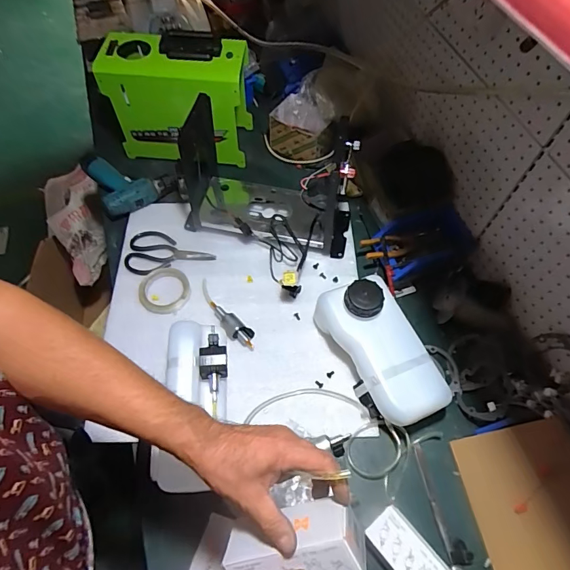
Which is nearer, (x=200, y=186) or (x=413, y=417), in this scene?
(x=413, y=417)

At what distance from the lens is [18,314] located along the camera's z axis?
359mm

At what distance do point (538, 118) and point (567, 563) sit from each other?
64.7 centimetres

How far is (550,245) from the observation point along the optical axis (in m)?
0.68

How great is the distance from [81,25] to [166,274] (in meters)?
0.79

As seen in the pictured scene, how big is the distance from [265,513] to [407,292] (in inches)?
23.27

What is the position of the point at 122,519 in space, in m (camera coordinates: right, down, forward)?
(-0.381, 0.549, 0.961)

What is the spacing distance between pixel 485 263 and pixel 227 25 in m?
1.01

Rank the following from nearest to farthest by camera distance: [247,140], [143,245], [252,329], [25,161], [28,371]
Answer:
[28,371], [252,329], [143,245], [247,140], [25,161]

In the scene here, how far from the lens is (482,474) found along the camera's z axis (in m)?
0.67

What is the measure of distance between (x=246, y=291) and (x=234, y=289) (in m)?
0.02

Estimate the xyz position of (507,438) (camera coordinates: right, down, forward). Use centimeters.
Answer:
(35.8, 24.7, 66.1)

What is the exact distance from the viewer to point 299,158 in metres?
1.03

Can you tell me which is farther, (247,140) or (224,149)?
(247,140)

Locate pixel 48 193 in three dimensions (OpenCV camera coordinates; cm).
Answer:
(-99.0, -38.3, 172.3)

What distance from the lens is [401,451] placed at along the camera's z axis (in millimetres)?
694

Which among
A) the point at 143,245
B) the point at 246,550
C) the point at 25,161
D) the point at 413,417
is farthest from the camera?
the point at 25,161

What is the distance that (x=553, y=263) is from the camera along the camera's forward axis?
0.68 meters

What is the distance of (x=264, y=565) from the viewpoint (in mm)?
403

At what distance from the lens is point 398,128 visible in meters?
0.97

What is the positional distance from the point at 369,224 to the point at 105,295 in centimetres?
83.6

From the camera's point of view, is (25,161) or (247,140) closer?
(247,140)

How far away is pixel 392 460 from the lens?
0.69m
